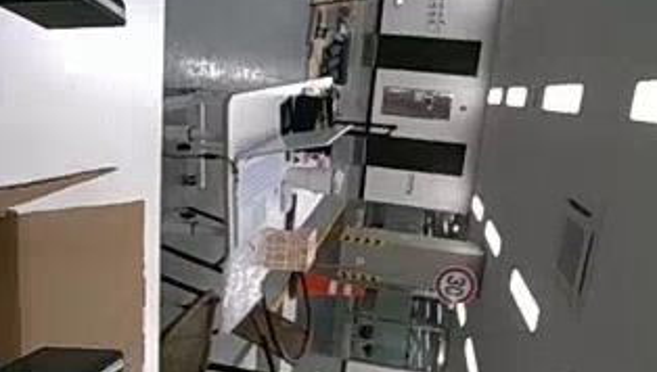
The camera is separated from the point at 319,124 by 1.59 m.
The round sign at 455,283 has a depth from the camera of 4.89 m.
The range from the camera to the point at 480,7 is 9.57 m.
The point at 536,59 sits 6.29 m from the camera.
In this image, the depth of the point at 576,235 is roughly 4.01 m.
